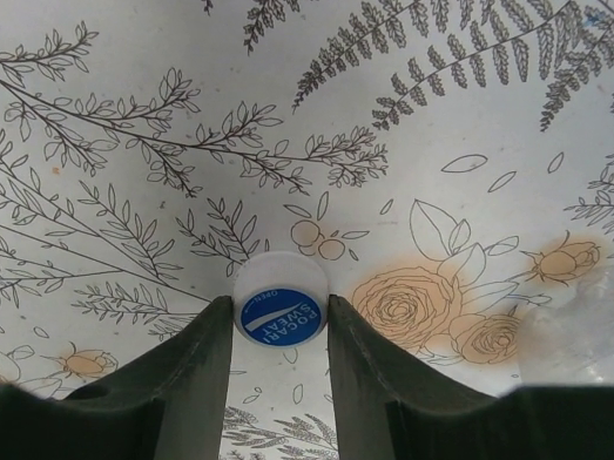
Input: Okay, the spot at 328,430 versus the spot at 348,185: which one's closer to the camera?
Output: The spot at 348,185
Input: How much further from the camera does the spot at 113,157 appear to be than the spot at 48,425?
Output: 3.3 in
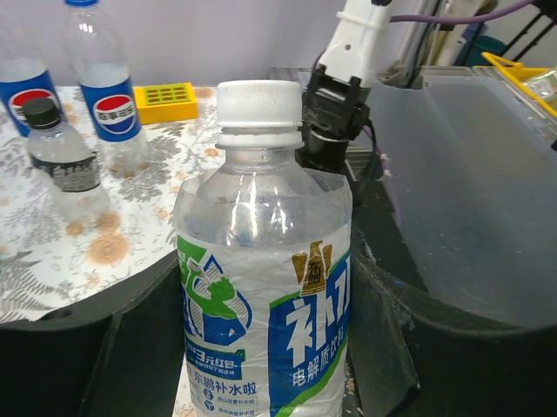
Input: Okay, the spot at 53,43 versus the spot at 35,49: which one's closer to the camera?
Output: The spot at 35,49
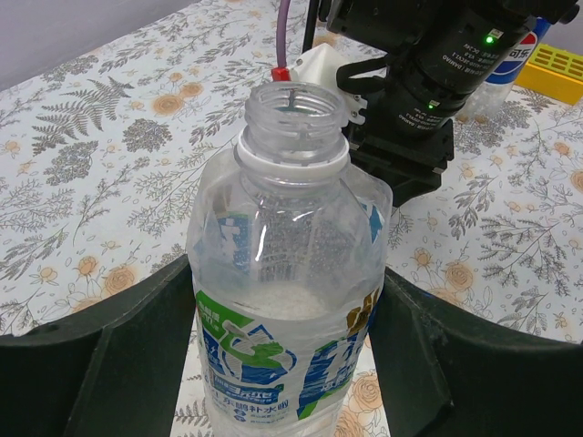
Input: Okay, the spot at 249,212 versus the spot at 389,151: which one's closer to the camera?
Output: The spot at 249,212
